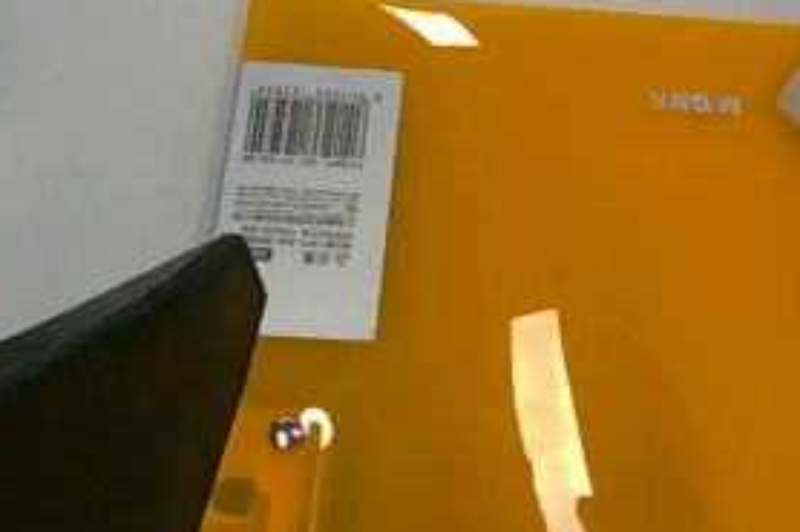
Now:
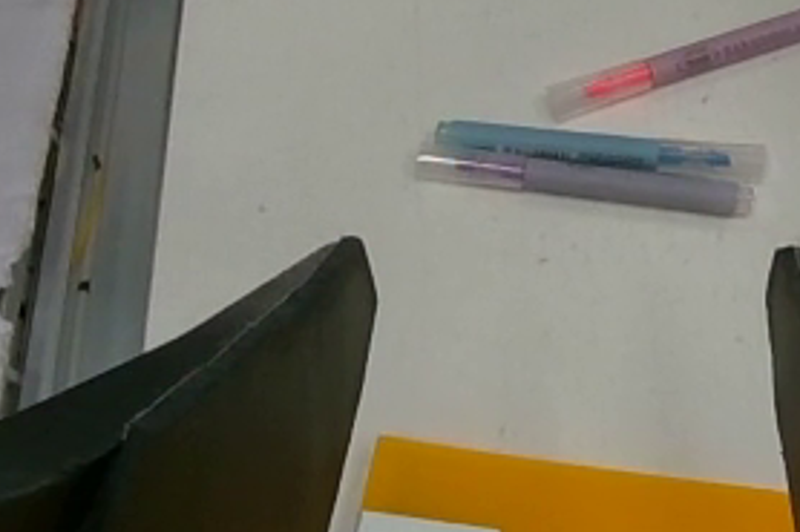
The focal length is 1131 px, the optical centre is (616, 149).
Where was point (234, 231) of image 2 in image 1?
out of view
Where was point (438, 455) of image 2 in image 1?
[326, 1]
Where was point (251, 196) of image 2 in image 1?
out of view
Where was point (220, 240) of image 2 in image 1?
out of view
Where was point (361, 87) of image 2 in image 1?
out of view
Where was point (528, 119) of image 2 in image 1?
out of view
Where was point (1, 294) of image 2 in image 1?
out of view
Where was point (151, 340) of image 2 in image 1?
out of view
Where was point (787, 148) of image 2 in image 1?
out of view
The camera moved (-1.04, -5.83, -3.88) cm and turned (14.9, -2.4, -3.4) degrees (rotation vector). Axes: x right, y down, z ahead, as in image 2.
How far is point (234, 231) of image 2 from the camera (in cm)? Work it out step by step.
In image 1: out of view, so can't triangulate
Depth ≈ 39.5 cm
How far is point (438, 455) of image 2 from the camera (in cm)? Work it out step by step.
In image 1: (326, 1)
Lens distortion: small
Corrected for the turn = (326, 1) rotated by (-14.9, 2.4, 3.4) degrees = (377, 281)
Disparity in y = 281 − 455 = -174 px
Pixels from centre = 281 − 149 = 132 px
Depth = (focal length × move down − pixels from centre × move ahead) ÷ disparity = (1131 × (-5.83) − 132 × (-3.88)) ÷ (-174) = (-6593.73 − (-512.16)) ÷ (-174) = -6081.57 ÷ (-174) = 35.0 cm
